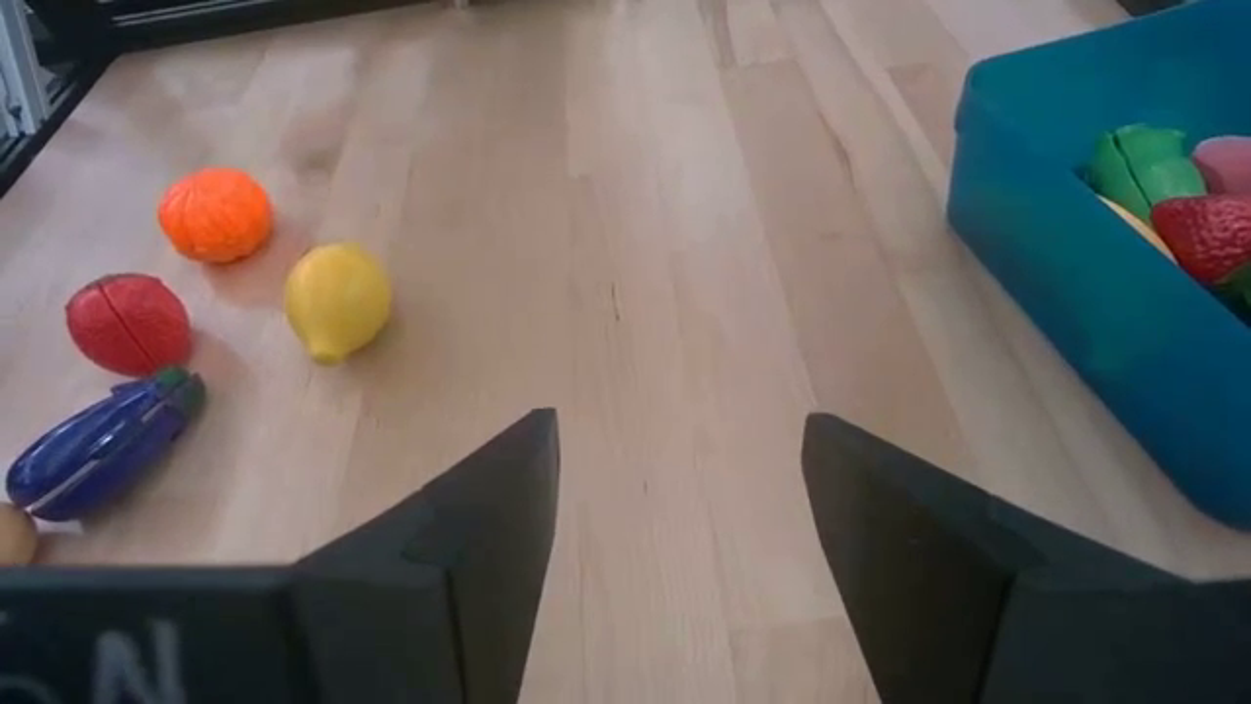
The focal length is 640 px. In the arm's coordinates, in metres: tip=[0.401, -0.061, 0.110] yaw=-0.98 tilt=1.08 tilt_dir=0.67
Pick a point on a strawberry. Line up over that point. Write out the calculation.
Strawberry: pixel (1201, 223)
Where the gripper would land: (707, 655)
Gap right in the picture ≈ 0.183 m
Gap up in the picture ≈ 0.120 m
Picture right, in the arm's axes = (cos(yaw), sin(yaw)) = (cos(-0.98), sin(-0.98)) = (0.557, -0.830)
Picture up, in the arm's axes = (-sin(yaw), cos(yaw)) = (0.830, 0.557)
Move = gap right * picture right + gap up * picture up = 0.183 * (0.557, -0.830) + 0.120 * (0.830, 0.557) = (0.202, -0.085) m
New position = tip + move = (0.401, -0.061) + (0.202, -0.085) = (0.603, -0.146) m
Length of the move = sqrt(0.202^2 + (-0.085)^2) = 0.219 m
Lined up before the move (within 0.02 m)? 0.219 >= 0.02, so no
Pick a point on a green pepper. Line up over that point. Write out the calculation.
Green pepper: pixel (1140, 169)
Where the gripper would land: (707, 655)
Gap right in the picture ≈ 0.190 m
Gap up in the picture ≈ 0.167 m
Picture right, in the arm's axes = (cos(yaw), sin(yaw)) = (cos(-0.98), sin(-0.98)) = (0.557, -0.830)
Picture up, in the arm's axes = (-sin(yaw), cos(yaw)) = (0.830, 0.557)
Move = gap right * picture right + gap up * picture up = 0.190 * (0.557, -0.830) + 0.167 * (0.830, 0.557) = (0.244, -0.065) m
New position = tip + move = (0.401, -0.061) + (0.244, -0.065) = (0.645, -0.126) m
Length of the move = sqrt(0.244^2 + (-0.065)^2) = 0.253 m
Lined up before the move (within 0.02 m)? 0.253 >= 0.02, so no
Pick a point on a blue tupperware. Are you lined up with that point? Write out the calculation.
Blue tupperware: pixel (1140, 329)
Where the gripper would land: (707, 655)
Gap right in the picture ≈ 0.150 m
Gap up in the picture ≈ 0.084 m
Picture right, in the arm's axes = (cos(yaw), sin(yaw)) = (cos(-0.98), sin(-0.98)) = (0.557, -0.830)
Picture up, in the arm's axes = (-sin(yaw), cos(yaw)) = (0.830, 0.557)
Move = gap right * picture right + gap up * picture up = 0.150 * (0.557, -0.830) + 0.084 * (0.830, 0.557) = (0.153, -0.078) m
New position = tip + move = (0.401, -0.061) + (0.153, -0.078) = (0.554, -0.139) m
Length of the move = sqrt(0.153^2 + (-0.078)^2) = 0.172 m
Lined up (within 0.02 m)? 0.172 >= 0.02, so no
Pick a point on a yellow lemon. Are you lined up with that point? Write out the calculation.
Yellow lemon: pixel (337, 280)
Where the gripper would land: (707, 655)
Gap right in the picture ≈ -0.144 m
Gap up in the picture ≈ 0.140 m
Picture right, in the arm's axes = (cos(yaw), sin(yaw)) = (cos(-0.98), sin(-0.98)) = (0.557, -0.830)
Picture up, in the arm's axes = (-sin(yaw), cos(yaw)) = (0.830, 0.557)
Move = gap right * picture right + gap up * picture up = -0.144 * (0.557, -0.830) + 0.140 * (0.830, 0.557) = (0.036, 0.198) m
New position = tip + move = (0.401, -0.061) + (0.036, 0.198) = (0.437, 0.137) m
Length of the move = sqrt(0.036^2 + 0.198^2) = 0.201 m
Lined up (within 0.02 m)? 0.201 >= 0.02, so no
